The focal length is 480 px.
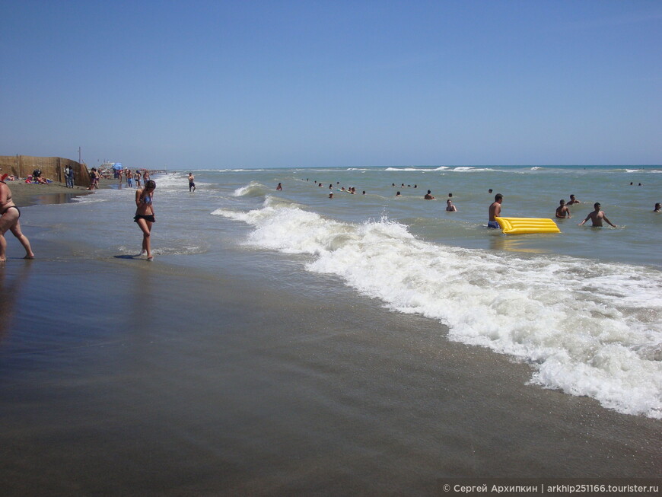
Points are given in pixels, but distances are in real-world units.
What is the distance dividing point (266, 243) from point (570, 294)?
679 cm

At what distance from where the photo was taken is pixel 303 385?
12.0 feet

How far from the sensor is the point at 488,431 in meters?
3.03

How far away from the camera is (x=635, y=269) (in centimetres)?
796

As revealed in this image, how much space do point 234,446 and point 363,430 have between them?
2.61ft

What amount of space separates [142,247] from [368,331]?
5.68m

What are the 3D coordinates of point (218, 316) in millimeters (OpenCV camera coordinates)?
(-1244, 759, 5328)

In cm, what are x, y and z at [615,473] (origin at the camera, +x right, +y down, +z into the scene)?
(157, 124, 265)

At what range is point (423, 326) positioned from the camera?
508cm

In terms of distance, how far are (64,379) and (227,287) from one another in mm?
3189

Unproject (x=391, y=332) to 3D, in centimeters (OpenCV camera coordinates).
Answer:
(62, 85, 491)

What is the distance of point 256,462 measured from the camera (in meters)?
2.69

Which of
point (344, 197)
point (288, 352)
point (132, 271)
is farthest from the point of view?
point (344, 197)

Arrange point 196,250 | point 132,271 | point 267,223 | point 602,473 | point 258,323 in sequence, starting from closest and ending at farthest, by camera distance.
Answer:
1. point 602,473
2. point 258,323
3. point 132,271
4. point 196,250
5. point 267,223

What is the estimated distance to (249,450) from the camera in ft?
9.18

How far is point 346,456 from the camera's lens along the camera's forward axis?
2.76 metres

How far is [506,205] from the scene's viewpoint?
2580 cm

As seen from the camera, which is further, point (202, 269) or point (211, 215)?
point (211, 215)

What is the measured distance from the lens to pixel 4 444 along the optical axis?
9.05 feet

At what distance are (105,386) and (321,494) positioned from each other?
1.94 metres

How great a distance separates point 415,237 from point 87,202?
56.8ft

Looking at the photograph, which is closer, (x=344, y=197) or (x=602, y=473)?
(x=602, y=473)
